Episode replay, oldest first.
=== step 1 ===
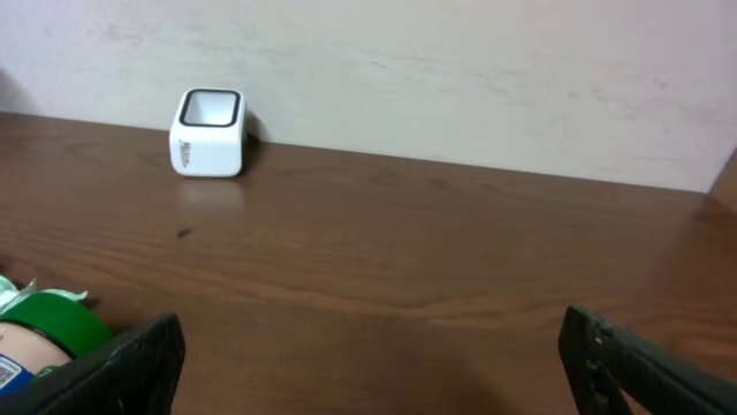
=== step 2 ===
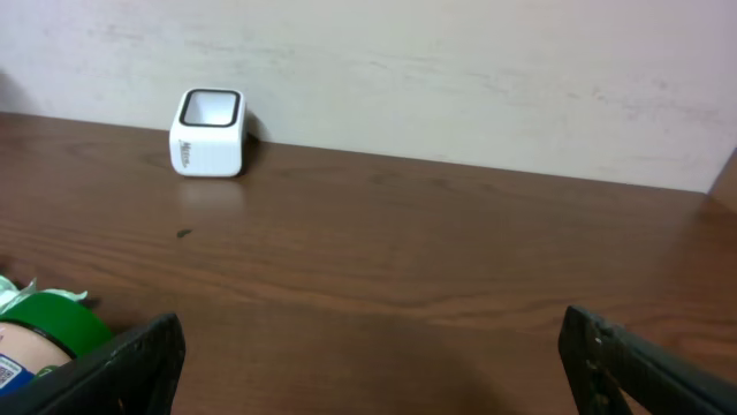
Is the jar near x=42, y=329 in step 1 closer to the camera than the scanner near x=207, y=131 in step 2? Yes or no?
Yes
